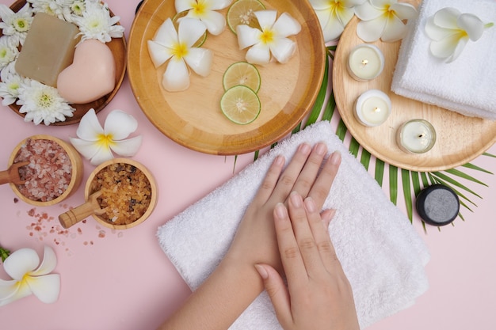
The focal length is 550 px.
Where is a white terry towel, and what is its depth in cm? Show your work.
Pixel: (352, 235)
Endpoints: (162, 225), (425, 249)
Size in the image = sqrt((425 - 162)**2 + (249 - 225)**2) = 264 px
Real size ~ 29.9 cm
Distance = focal length * real size / size in the image = 550 * 29.9 / 264 = 62.3 cm
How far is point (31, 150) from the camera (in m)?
0.612
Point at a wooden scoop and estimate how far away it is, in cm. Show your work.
Pixel: (82, 211)
Endpoints: (60, 223), (101, 194)
Size in the image = sqrt((101 - 60)**2 + (223 - 194)**2) = 50 px
Real size ~ 5.3 cm
Distance = focal length * real size / size in the image = 550 * 5.3 / 50 = 58.3 cm
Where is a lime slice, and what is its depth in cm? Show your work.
Pixel: (240, 104)
Endpoints: (224, 93), (257, 116)
Size in the image = sqrt((257 - 224)**2 + (116 - 93)**2) = 40 px
Real size ~ 4.4 cm
Distance = focal length * real size / size in the image = 550 * 4.4 / 40 = 60.5 cm
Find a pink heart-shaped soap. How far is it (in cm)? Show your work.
Pixel: (88, 73)
Endpoints: (69, 101), (106, 45)
Size in the image = sqrt((106 - 69)**2 + (101 - 45)**2) = 67 px
Real size ~ 7.2 cm
Distance = focal length * real size / size in the image = 550 * 7.2 / 67 = 59.1 cm
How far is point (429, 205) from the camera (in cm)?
62.6
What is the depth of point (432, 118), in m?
0.621
